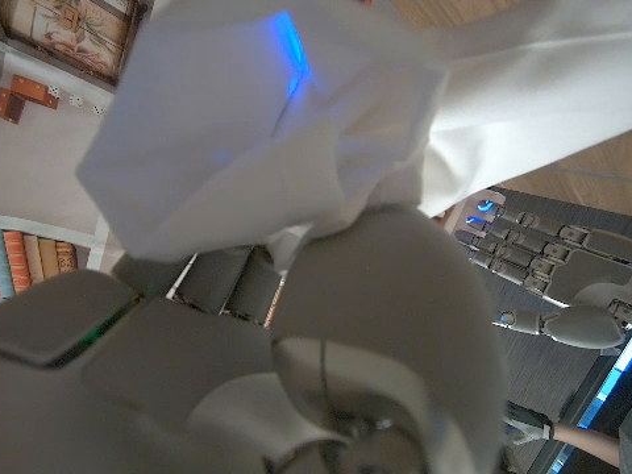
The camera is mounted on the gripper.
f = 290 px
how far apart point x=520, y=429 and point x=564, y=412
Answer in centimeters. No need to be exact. 74 centimeters.
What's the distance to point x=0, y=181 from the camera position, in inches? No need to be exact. 14 inches.
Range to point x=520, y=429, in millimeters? 1165 millimeters.
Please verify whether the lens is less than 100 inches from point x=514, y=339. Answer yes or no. Yes.
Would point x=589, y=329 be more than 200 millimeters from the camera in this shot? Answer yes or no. Yes.
